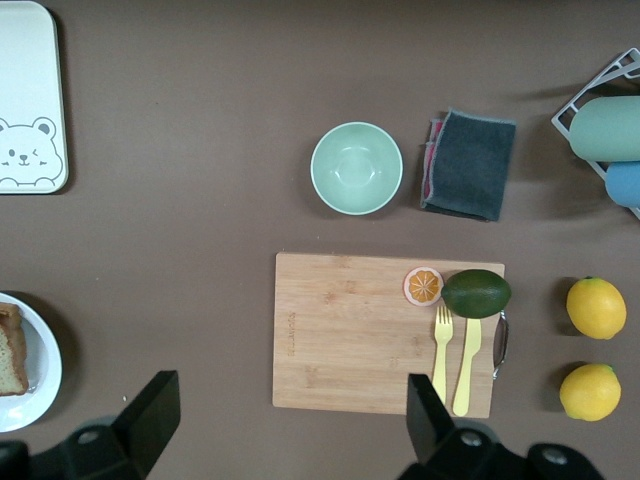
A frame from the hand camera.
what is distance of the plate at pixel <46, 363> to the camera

592 mm

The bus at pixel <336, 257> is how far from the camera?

No bus in view, so I can't say.

